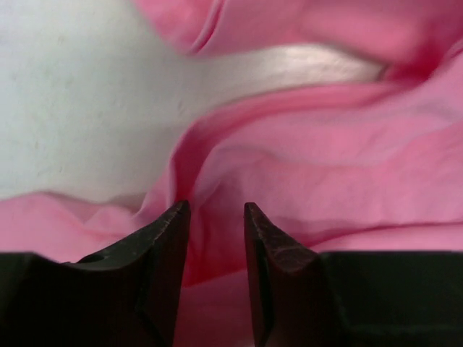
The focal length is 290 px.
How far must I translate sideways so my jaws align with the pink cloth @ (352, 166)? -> right 6.8 cm
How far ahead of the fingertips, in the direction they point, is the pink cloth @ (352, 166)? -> approximately 1.1 cm
